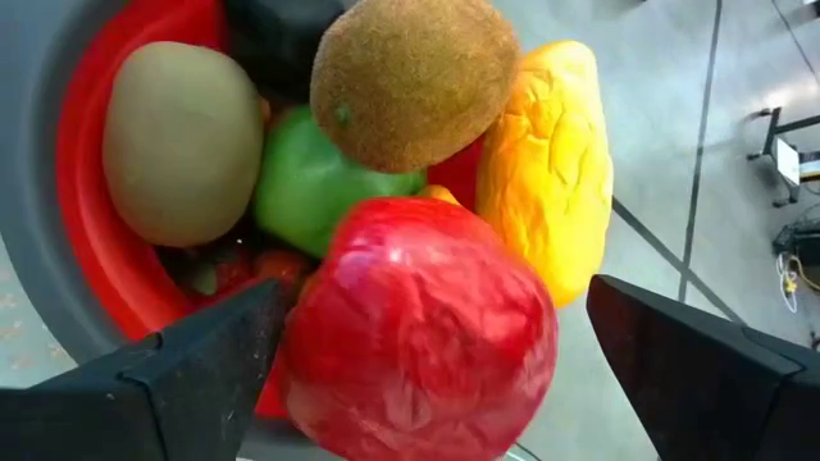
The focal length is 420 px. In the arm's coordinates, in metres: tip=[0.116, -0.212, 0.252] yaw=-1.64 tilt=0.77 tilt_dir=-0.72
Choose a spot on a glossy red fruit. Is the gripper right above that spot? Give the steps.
Glossy red fruit: at (423, 325)
Spot straight below the gripper: (448, 297)
Gap right in the picture ≈ -0.015 m
Gap up in the picture ≈ -0.007 m
Picture right, in the arm's axes = (cos(yaw), sin(yaw)) = (cos(-1.64), sin(-1.64)) = (-0.069, -0.998)
Picture up, in the arm's axes = (-sin(yaw), cos(yaw)) = (0.998, -0.069)
Move = gap right × picture right + gap up × picture up = -0.015 × (-0.069, -0.998) + (-0.007) × (0.998, -0.069) = (-0.006, 0.015) m
Goal = tip + move = (0.116, -0.212) + (-0.006, 0.015) = (0.110, -0.197) m
Distance to move = √((-0.006)² + 0.015²) = 0.016 m
Lined up (within 0.02 m)? 0.016 < 0.02, so yes
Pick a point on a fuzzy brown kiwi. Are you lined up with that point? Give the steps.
Fuzzy brown kiwi: at (417, 77)
Spot straight below the gripper: (448, 297)
Gap right in the picture ≈ -0.011 m
Gap up in the picture ≈ 0.060 m
Picture right, in the arm's axes = (cos(yaw), sin(yaw)) = (cos(-1.64), sin(-1.64)) = (-0.069, -0.998)
Picture up, in the arm's axes = (-sin(yaw), cos(yaw)) = (0.998, -0.069)
Move = gap right × picture right + gap up × picture up = -0.011 × (-0.069, -0.998) + 0.060 × (0.998, -0.069) = (0.061, 0.007) m
Goal = tip + move = (0.116, -0.212) + (0.061, 0.007) = (0.177, -0.205) m
Distance to move = √(0.061² + 0.007²) = 0.061 m
Lined up (within 0.02 m)? 0.061 ≥ 0.02, so no
